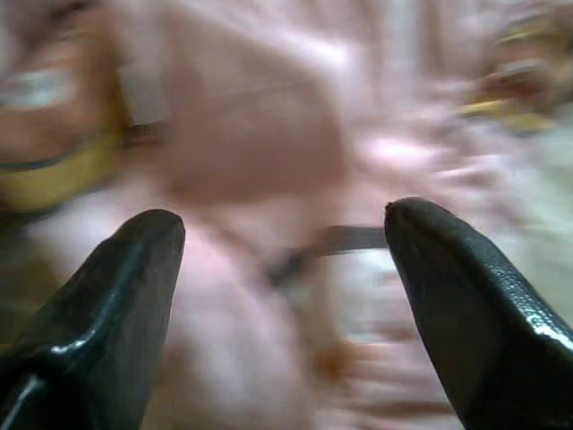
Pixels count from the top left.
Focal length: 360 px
How far into the scene is the point at 363,307, counting from the camera in m?

0.129

Find the depth of the point at 377,332. Answer in m.

0.127

So how far is the point at 363,307 from the point at 68,214 in m?

0.105

I'd like the distance from the camera to the point at 68,214. Answer in m.

0.116

Next: the point at 269,157 or the point at 177,375, which is closer to the camera?

point at 177,375

Give the 3D distance separating the point at 269,157 and the point at 177,375. Answer in m.

0.078

Please tell me the depth of the point at 270,154 as seen from the camera. Answer in m.

0.130

Estimate the distance from the camera to the point at 426,313. Answer in m.

0.081

